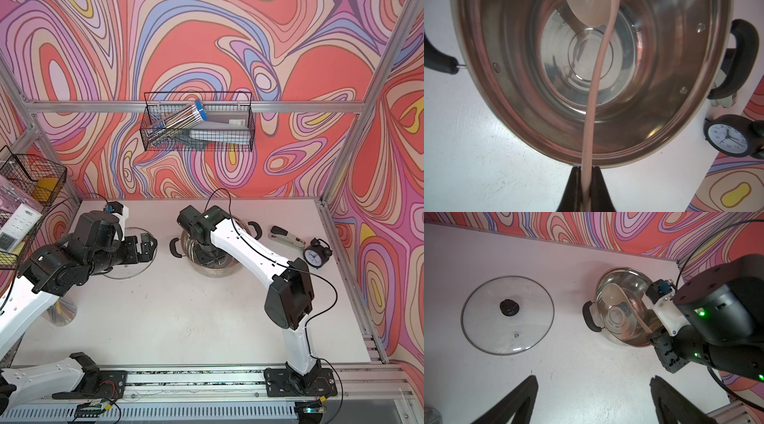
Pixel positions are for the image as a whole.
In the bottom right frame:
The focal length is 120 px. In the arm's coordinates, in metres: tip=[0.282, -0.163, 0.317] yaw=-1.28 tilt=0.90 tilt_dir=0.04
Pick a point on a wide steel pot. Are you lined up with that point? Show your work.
Wide steel pot: at (617, 269)
Going straight down, the gripper lands at: (565, 371)
Gap right in the picture: about 0.133 m
Gap up in the picture: about 0.299 m
Picture right, in the arm's axes = (cos(yaw), sin(yaw)) = (cos(-1.28), sin(-1.28)) = (0.287, -0.958)
Picture up, in the arm's axes = (-sin(yaw), cos(yaw)) = (0.958, 0.287)
Move = gap right * picture right + gap up * picture up = 0.133 * (0.287, -0.958) + 0.299 * (0.958, 0.287) = (0.325, -0.042) m
Goal = tip + move = (0.282, -0.163) + (0.325, -0.042) = (0.607, -0.205) m
Length of the move = sqrt(0.325^2 + (-0.042)^2) = 0.328 m
Lined up (within 0.02 m)? 0.328 >= 0.02, so no
